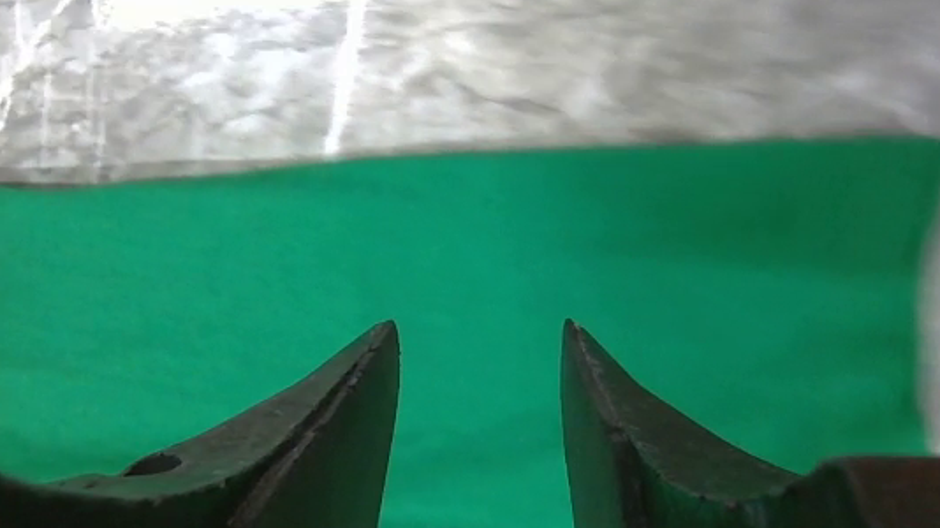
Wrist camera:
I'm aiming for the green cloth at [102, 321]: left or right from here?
Left
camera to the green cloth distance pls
24.1 cm
